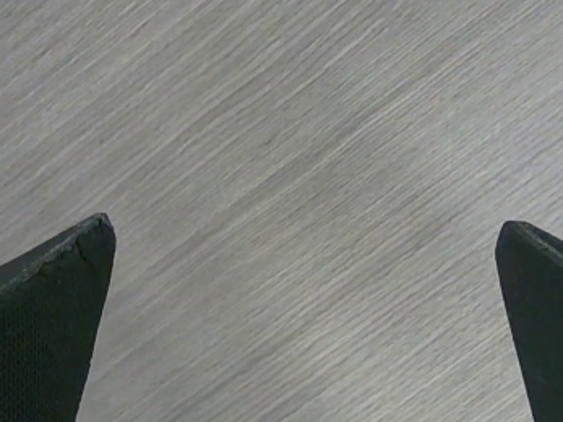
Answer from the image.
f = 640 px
Which is further into the scene, the surface at (305, 106) or the surface at (21, 340)?
Answer:
surface at (305, 106)
Which is further into the scene, the surface at (30, 111) or the surface at (33, 284)?
Answer:
surface at (30, 111)
Could you estimate how far the surface at (315, 216) is from the camera? (Unit: inches)
Answer:
12.6
